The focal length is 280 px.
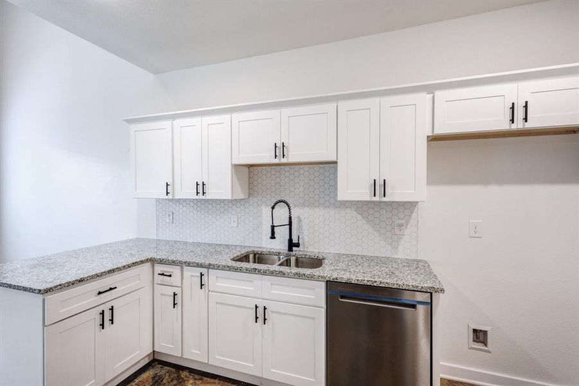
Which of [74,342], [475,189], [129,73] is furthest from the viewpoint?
[129,73]

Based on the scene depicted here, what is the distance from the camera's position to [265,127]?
230 cm

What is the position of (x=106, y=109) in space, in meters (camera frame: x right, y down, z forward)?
(-2.21, -1.01, 3.35)

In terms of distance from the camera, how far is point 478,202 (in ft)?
6.89

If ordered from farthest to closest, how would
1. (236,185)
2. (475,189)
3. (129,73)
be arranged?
(129,73) > (236,185) > (475,189)

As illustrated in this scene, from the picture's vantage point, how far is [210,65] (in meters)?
2.91

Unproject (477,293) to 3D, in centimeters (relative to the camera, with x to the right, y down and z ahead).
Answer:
(143, 76, 211)

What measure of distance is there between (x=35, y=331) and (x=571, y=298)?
3456 mm

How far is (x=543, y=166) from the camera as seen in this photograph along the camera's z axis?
195 centimetres

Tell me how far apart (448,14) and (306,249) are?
2150 millimetres

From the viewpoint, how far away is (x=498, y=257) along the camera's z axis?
2066mm

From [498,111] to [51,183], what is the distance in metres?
4.92

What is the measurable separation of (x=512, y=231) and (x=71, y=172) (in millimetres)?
4756

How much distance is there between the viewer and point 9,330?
1.71 metres

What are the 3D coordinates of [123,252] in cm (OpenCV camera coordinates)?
(-150, 53, 250)

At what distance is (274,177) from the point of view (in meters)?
2.62

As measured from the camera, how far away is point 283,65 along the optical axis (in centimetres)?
263

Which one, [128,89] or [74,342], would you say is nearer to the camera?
[74,342]

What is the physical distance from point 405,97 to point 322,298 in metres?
1.49

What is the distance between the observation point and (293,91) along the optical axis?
8.50 ft

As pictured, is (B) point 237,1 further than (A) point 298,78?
No

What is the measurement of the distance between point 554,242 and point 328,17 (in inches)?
90.4

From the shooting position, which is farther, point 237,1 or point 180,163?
point 180,163
